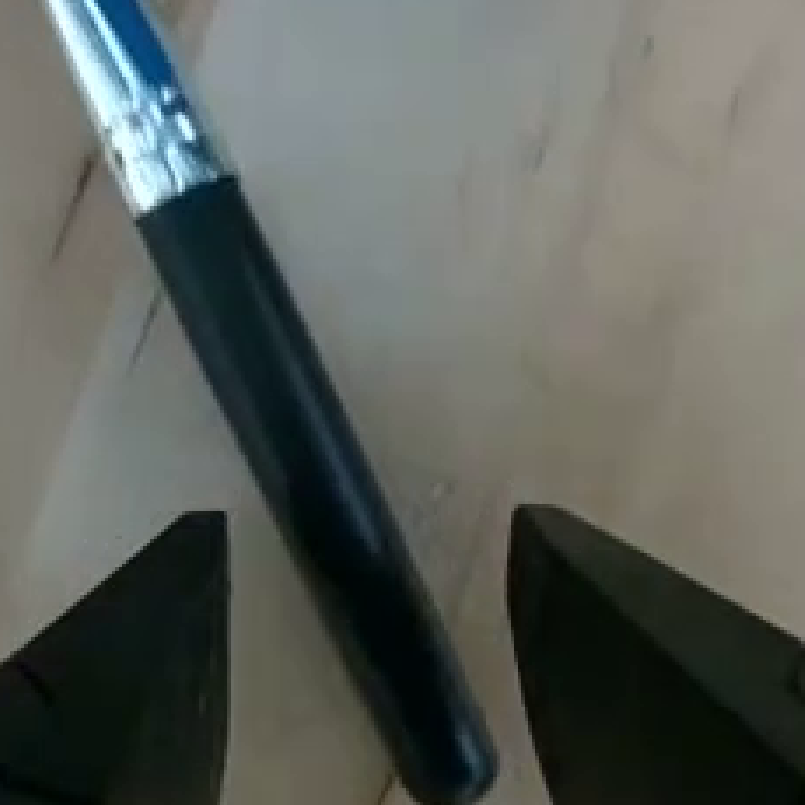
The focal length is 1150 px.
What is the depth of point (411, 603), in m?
0.114
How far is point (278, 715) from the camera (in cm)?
11.7
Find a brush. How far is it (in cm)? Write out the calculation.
Pixel: (222, 281)
Edges: (170, 296), (272, 250)
Apparent size = sqrt((272 - 170)^2 + (296 - 250)^2) = 112 px
Real size: about 1.1 cm
Distance = focal length * real size / apparent size = 1150 * 1.1 / 112 = 11.3 cm
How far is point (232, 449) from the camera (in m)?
0.120
